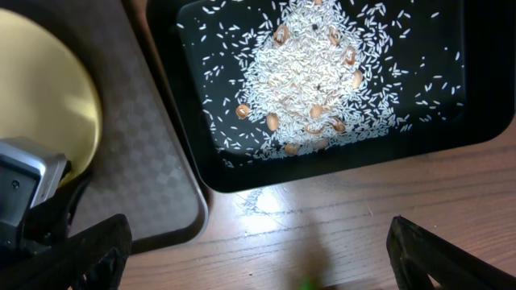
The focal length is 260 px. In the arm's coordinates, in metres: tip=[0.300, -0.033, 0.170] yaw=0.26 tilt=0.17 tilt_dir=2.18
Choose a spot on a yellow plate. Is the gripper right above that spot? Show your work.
Yellow plate: at (51, 113)
Spot straight below the gripper: (266, 131)
Gap right in the image ≈ -0.235 m
Gap up in the image ≈ 0.015 m
Image right, in the arm's axes = (cos(yaw), sin(yaw)) = (cos(0.26), sin(0.26)) = (0.966, 0.257)
Image up, in the arm's axes = (-sin(yaw), cos(yaw)) = (-0.257, 0.966)
Move = gap right * image right + gap up * image up = -0.235 * (0.966, 0.257) + 0.015 * (-0.257, 0.966) = (-0.231, -0.046) m
Target = tip + move = (0.300, -0.033) + (-0.231, -0.046) = (0.069, -0.079) m
Distance to move = sqrt((-0.231)^2 + (-0.046)^2) = 0.236 m
Lined up (within 0.02 m)? 0.236 >= 0.02, so no
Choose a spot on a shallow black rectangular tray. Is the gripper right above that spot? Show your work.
Shallow black rectangular tray: at (482, 22)
Spot straight below the gripper: (266, 131)
Gap right in the image ≈ 0.175 m
Gap up in the image ≈ 0.099 m
Image right, in the arm's axes = (cos(yaw), sin(yaw)) = (cos(0.26), sin(0.26)) = (0.966, 0.257)
Image up, in the arm's axes = (-sin(yaw), cos(yaw)) = (-0.257, 0.966)
Move = gap right * image right + gap up * image up = 0.175 * (0.966, 0.257) + 0.099 * (-0.257, 0.966) = (0.144, 0.141) m
Target = tip + move = (0.300, -0.033) + (0.144, 0.141) = (0.444, 0.108) m
Distance to move = sqrt(0.144^2 + 0.141^2) = 0.202 m
Lined up (within 0.02 m)? 0.202 >= 0.02, so no
